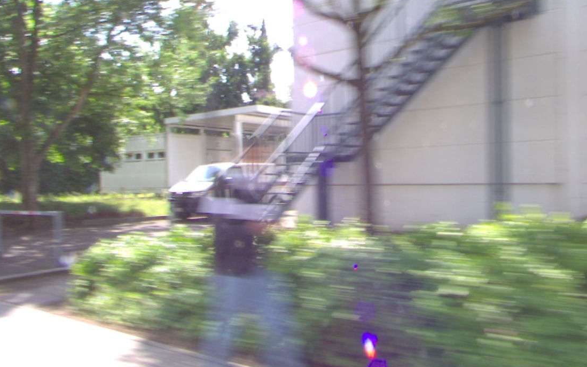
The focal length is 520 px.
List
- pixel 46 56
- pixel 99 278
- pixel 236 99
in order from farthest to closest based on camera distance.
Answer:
1. pixel 236 99
2. pixel 46 56
3. pixel 99 278

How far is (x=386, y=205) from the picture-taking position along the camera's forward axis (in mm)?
11424

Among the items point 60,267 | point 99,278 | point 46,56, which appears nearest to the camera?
point 99,278

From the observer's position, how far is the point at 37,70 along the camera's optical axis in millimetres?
15348

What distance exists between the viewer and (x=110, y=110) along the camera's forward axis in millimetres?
18350

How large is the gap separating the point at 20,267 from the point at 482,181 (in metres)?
8.42

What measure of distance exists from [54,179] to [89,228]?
26.6m

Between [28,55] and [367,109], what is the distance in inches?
469

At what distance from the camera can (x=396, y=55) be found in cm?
637

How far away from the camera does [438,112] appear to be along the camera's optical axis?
34.6ft

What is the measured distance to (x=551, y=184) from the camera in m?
9.15

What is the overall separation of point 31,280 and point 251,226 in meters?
6.17

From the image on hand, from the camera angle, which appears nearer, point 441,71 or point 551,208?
point 551,208

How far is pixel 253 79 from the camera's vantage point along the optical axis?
2097 inches

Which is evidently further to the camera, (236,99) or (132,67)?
(236,99)

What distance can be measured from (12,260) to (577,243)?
957 cm

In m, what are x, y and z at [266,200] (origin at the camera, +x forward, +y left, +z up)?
(3.45, 0.17, -0.11)

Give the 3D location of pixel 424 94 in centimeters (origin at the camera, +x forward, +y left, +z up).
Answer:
(1071, -275, 177)

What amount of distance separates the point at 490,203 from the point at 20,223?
12772mm

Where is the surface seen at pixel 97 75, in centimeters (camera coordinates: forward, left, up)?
(1620, 582, 311)

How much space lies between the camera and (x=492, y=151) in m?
9.06

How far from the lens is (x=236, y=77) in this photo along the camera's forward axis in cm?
5494

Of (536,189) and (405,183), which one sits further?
(405,183)
